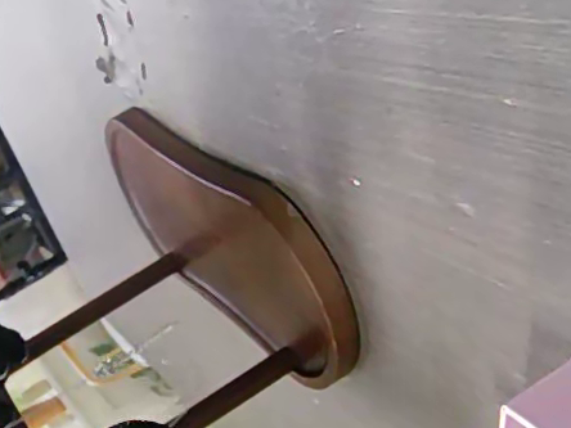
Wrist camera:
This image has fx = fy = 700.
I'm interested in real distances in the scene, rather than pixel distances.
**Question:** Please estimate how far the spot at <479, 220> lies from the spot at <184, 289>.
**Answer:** Roughly 34.6 centimeters.

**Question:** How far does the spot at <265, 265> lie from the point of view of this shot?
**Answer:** Roughly 36.0 centimeters.

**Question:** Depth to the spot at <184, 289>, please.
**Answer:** Roughly 54.8 centimeters.

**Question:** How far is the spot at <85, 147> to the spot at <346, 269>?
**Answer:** Roughly 30.9 centimeters.

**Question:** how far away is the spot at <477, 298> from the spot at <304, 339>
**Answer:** Roughly 13.1 centimeters.

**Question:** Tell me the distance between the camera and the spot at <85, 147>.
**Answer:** Roughly 55.8 centimeters.

